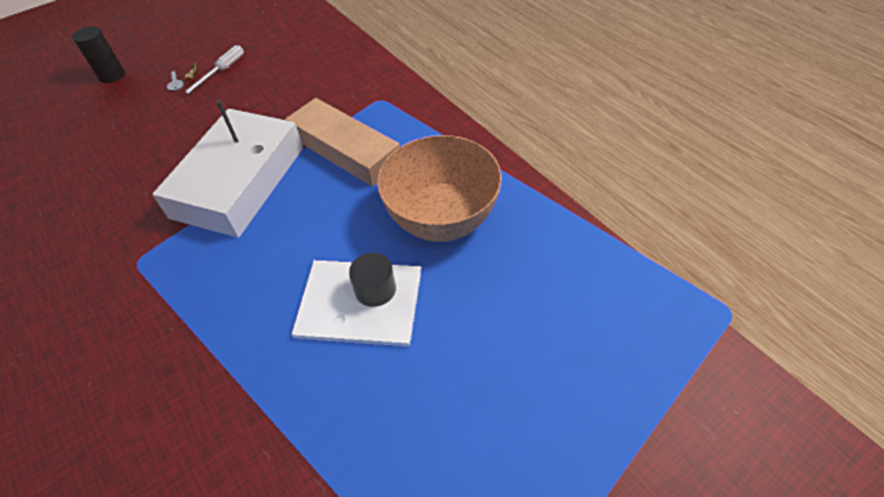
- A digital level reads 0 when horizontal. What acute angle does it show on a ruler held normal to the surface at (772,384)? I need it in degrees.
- 90°
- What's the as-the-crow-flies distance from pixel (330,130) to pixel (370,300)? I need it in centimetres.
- 29 centimeters
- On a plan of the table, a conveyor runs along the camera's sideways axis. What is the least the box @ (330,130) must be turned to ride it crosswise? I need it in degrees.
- 47°
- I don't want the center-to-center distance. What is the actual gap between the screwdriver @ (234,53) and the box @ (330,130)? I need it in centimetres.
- 22 centimeters
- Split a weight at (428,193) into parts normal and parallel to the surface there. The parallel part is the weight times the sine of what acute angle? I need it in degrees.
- 1°
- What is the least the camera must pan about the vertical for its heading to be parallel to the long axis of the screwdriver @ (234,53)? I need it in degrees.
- 32°
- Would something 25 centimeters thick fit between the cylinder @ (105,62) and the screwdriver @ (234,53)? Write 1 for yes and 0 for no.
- 0
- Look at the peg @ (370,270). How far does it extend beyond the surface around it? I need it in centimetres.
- 4 centimeters
